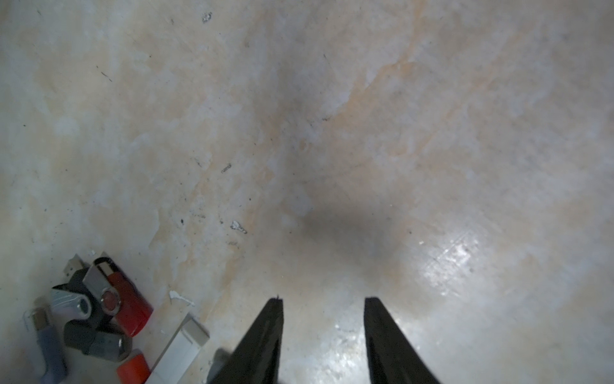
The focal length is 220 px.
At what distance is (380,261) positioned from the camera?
0.113 m

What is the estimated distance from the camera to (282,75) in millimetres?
121

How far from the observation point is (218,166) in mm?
133

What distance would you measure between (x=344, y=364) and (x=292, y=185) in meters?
0.098

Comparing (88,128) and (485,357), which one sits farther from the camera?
(88,128)

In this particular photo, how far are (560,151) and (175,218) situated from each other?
20.8cm

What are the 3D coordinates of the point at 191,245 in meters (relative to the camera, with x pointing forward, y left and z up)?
(0.140, 0.080, -0.034)

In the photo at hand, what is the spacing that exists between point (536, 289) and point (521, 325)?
0.057ft

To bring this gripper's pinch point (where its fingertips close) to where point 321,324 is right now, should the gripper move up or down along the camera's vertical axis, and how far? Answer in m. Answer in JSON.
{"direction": "down", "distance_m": 0.022}

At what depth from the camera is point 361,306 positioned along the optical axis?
0.383ft

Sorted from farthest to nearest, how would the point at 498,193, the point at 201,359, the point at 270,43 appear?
1. the point at 201,359
2. the point at 270,43
3. the point at 498,193

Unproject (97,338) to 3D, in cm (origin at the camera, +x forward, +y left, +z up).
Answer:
(15.1, 15.2, -9.8)

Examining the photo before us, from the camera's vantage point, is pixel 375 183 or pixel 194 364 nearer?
pixel 375 183

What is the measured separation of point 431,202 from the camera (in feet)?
0.350

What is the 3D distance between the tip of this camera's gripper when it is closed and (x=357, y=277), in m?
0.032

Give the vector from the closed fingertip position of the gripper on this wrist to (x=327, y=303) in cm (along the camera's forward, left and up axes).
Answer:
(2.6, -0.8, -1.0)

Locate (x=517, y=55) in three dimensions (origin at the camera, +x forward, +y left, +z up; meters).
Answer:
(0.096, -0.092, 0.056)

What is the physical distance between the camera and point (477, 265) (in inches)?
4.07

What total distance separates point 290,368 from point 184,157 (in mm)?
138

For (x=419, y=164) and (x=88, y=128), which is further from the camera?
(x=88, y=128)

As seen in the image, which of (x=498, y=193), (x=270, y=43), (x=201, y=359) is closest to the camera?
(x=498, y=193)

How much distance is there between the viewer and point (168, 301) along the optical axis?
147mm

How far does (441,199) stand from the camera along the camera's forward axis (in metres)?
0.106

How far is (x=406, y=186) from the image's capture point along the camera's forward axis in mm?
109

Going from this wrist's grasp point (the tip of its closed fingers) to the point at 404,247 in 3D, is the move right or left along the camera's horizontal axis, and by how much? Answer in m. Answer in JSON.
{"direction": "right", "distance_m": 0.046}

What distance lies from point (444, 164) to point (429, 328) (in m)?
0.077

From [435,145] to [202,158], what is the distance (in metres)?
0.133
